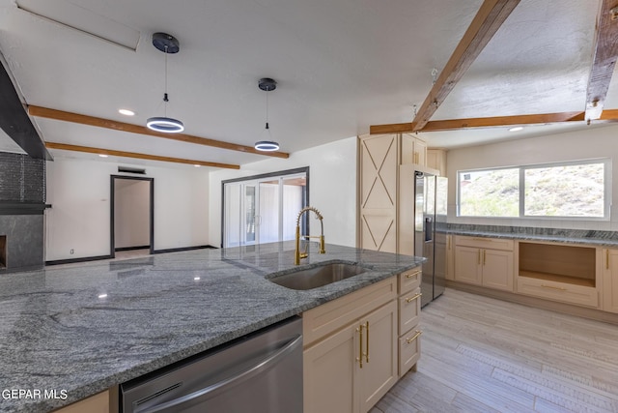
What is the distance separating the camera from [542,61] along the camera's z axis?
184 cm

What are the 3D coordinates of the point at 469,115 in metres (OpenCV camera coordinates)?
(1.90, -1.07, 2.95)

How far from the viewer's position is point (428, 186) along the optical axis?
344 centimetres

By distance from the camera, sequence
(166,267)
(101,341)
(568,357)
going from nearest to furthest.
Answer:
(101,341) → (166,267) → (568,357)

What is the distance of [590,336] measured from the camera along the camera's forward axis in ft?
8.76

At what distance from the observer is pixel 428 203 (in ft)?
11.3

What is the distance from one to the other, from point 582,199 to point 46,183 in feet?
31.1

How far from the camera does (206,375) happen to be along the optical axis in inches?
34.0

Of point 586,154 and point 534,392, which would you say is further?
point 586,154

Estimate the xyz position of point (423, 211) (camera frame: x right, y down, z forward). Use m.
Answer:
(1.54, 0.07, 3.36)

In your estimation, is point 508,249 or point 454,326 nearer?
point 454,326

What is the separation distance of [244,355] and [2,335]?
2.67 ft

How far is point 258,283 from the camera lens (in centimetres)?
142

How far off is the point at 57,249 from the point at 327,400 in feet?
22.5

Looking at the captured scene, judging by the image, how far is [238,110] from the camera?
2844mm

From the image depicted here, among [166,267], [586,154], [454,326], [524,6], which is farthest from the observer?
[586,154]

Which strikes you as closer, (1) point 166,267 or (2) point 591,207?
(1) point 166,267

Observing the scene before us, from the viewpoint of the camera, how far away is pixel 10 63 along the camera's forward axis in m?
1.85

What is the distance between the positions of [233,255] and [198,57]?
155cm

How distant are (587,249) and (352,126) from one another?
3.60m

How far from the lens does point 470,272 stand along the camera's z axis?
3.88 meters

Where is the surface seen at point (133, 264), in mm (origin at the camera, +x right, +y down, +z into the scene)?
(-1279, 423, 1818)

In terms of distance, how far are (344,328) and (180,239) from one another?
7.07m
